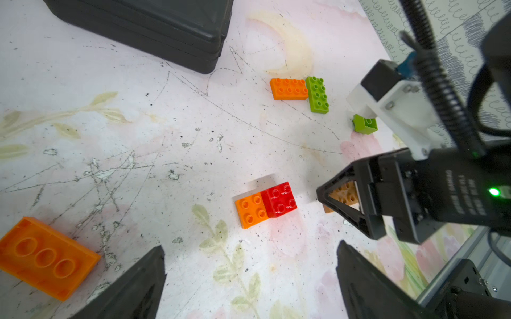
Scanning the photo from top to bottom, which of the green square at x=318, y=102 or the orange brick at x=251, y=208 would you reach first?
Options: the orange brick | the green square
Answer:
the green square
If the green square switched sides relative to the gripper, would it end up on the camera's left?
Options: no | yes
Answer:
yes
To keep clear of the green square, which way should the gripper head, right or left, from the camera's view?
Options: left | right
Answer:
left
